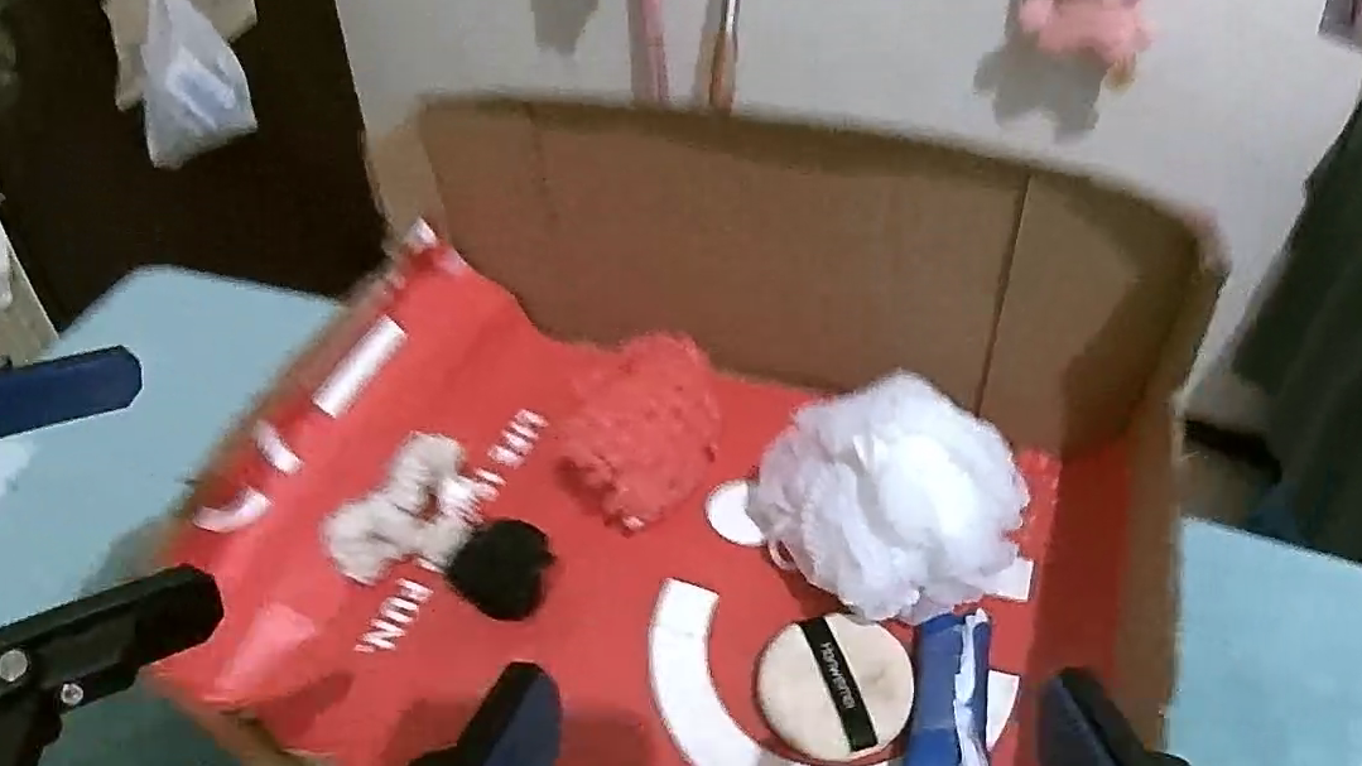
To be in the horizontal centre of the wrist-camera image, the pouf would need to be nudged to the left.
Vertical direction in the photo, the powder puff to the pouf: up.
